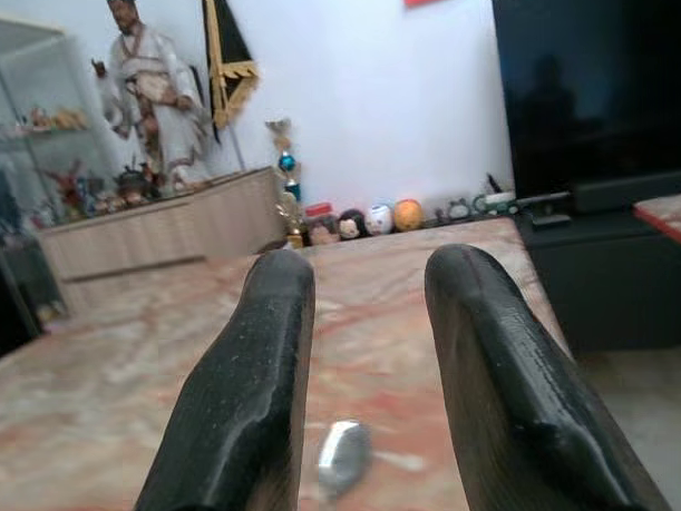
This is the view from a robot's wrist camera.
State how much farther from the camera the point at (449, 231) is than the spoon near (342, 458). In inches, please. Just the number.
22.6
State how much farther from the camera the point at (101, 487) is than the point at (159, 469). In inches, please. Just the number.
12.4
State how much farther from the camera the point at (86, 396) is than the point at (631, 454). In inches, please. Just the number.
19.1
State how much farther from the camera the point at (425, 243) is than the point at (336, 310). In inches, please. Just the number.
8.8
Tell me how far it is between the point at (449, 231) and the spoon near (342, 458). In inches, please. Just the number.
25.3
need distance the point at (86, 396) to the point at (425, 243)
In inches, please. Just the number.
23.2
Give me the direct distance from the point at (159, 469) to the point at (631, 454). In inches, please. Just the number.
2.3
